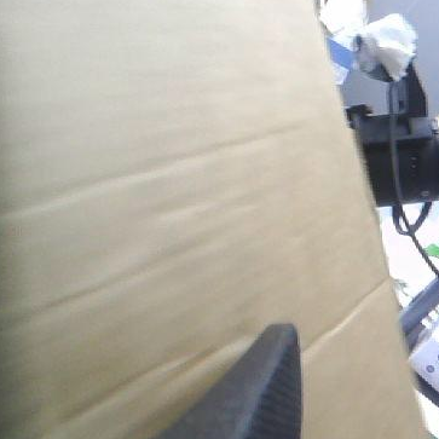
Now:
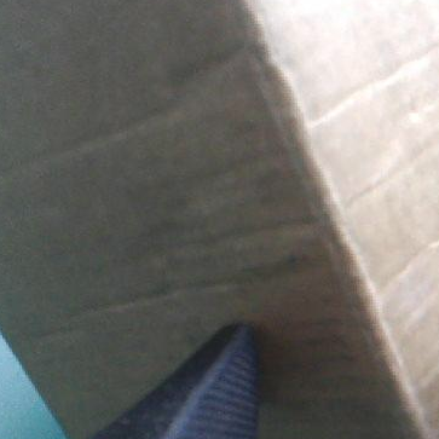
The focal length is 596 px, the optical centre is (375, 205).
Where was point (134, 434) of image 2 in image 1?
on the gripper
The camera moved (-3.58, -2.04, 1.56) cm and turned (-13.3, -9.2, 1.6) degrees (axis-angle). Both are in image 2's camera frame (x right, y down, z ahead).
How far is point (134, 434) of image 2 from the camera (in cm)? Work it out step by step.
Match in image 1: it moves with the camera, so can't triangulate
Depth ≈ 7.9 cm
